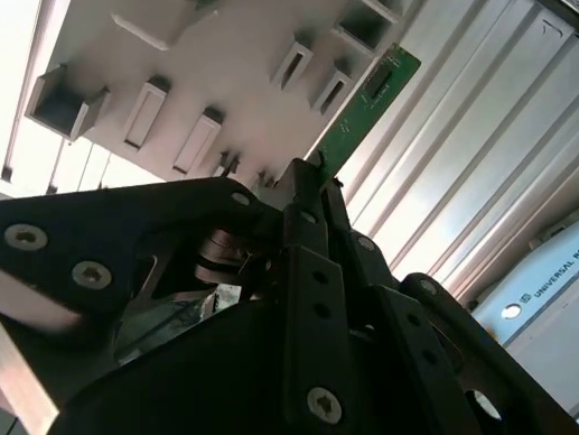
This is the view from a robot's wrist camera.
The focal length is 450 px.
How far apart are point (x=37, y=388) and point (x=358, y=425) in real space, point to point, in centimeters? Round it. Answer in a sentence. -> The distance separating point (x=37, y=388) and point (x=358, y=425) is roughly 5 centimeters.
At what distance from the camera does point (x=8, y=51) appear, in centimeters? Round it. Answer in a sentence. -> The range from the camera to point (x=8, y=51) is 33 centimeters.
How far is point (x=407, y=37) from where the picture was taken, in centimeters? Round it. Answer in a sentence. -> The range from the camera to point (x=407, y=37) is 33 centimeters.
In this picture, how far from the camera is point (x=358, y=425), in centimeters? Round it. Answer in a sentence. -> In camera coordinates, point (x=358, y=425) has a depth of 7 centimeters.
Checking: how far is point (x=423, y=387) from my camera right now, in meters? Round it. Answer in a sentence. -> In camera coordinates, point (x=423, y=387) has a depth of 0.08 meters.
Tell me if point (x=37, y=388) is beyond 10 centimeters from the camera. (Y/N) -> N.
